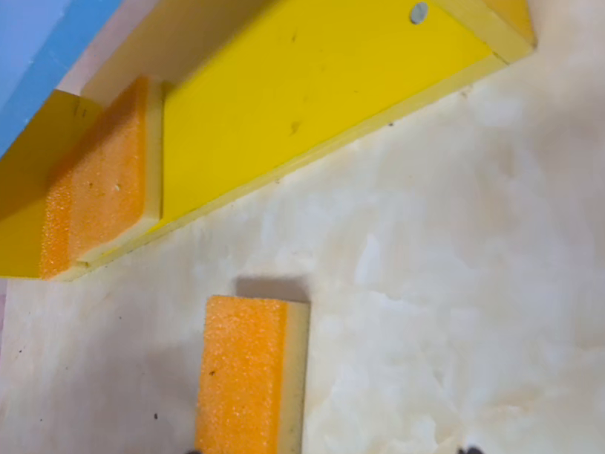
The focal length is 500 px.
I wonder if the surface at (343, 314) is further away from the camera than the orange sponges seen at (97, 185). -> no
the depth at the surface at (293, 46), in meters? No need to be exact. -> 0.29
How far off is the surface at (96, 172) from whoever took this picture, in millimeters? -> 437
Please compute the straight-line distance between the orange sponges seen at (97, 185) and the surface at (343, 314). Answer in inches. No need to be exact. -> 11
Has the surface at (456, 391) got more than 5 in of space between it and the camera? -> yes
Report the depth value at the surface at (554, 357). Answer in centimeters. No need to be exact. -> 17
